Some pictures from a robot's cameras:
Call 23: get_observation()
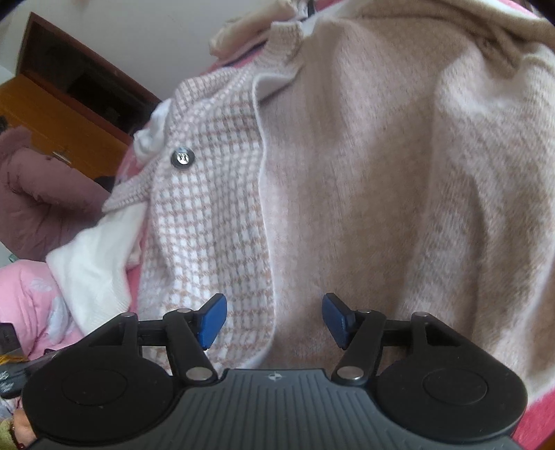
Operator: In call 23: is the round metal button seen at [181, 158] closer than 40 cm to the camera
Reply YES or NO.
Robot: YES.
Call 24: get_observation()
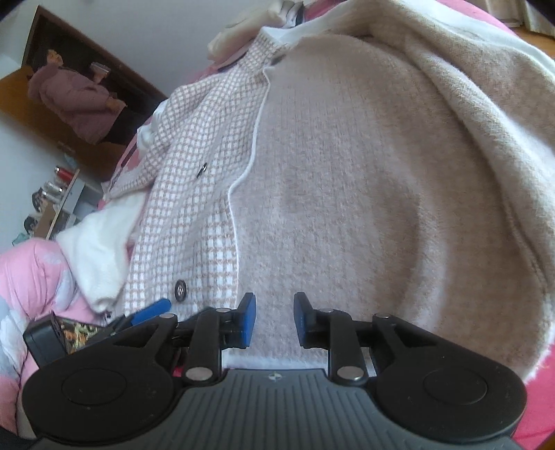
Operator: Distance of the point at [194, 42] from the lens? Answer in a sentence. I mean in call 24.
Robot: Along the camera's viewing axis, the point at [194, 42] is 131.2 cm out.
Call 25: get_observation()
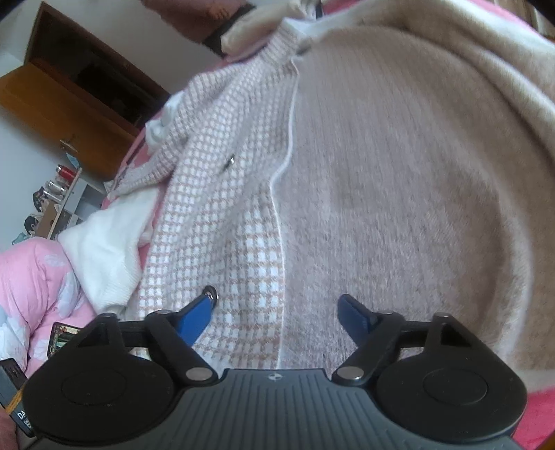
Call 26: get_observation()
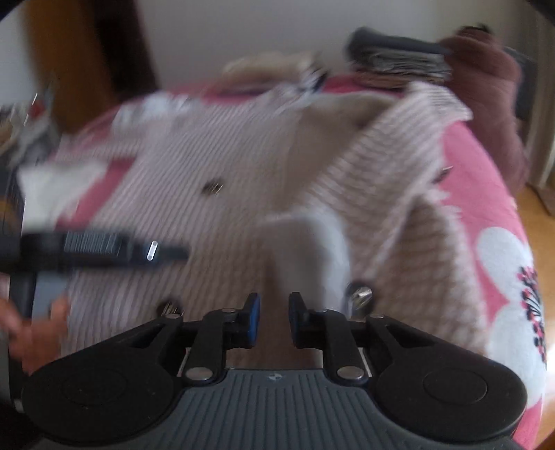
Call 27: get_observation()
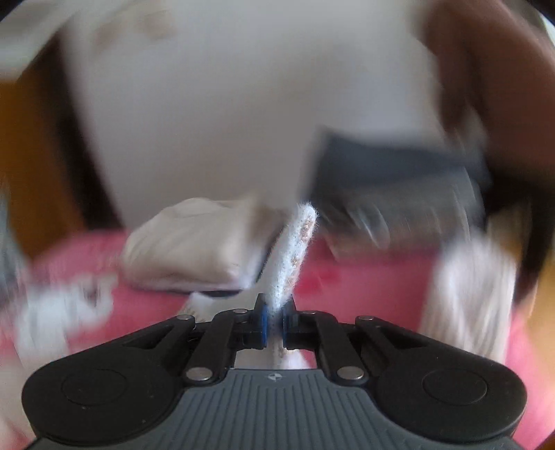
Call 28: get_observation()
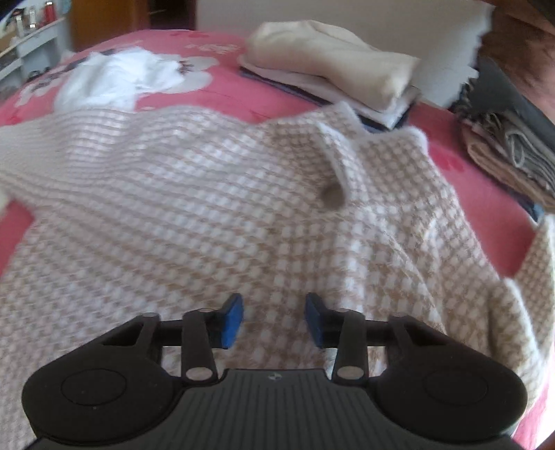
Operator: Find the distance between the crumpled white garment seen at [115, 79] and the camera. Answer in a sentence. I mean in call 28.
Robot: The crumpled white garment seen at [115, 79] sits 25.5 cm from the camera.
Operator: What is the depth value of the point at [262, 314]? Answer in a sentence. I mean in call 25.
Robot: The image puts the point at [262, 314] at a depth of 21.0 cm.
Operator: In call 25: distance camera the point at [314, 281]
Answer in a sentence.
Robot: From where the picture was taken, the point at [314, 281] is about 20.2 cm away.
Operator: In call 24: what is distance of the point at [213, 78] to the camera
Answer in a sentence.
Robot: The point at [213, 78] appears at a camera distance of 44.4 cm.
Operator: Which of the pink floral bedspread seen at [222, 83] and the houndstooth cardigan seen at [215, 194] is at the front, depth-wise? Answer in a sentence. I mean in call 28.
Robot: Between the pink floral bedspread seen at [222, 83] and the houndstooth cardigan seen at [215, 194], the one that comes first in depth is the houndstooth cardigan.
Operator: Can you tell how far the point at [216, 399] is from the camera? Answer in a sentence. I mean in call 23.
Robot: From the lens, the point at [216, 399] is about 4.8 cm away.
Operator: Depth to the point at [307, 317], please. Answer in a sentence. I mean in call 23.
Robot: Along the camera's viewing axis, the point at [307, 317] is 15.2 cm out.
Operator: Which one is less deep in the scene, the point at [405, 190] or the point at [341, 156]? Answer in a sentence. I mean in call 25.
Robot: Out of the point at [405, 190] and the point at [341, 156], closest to the camera is the point at [405, 190].
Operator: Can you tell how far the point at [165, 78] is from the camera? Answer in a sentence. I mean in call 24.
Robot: From where the picture was taken, the point at [165, 78] is about 159.9 cm away.
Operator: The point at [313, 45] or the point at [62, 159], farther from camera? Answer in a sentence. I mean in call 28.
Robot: In terms of distance to the camera, between the point at [313, 45] and the point at [62, 159] the larger belongs to the point at [313, 45].
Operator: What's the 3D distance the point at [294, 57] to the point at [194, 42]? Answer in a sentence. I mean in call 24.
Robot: The vector from the point at [294, 57] to the point at [194, 42] has a length of 149.8 cm.
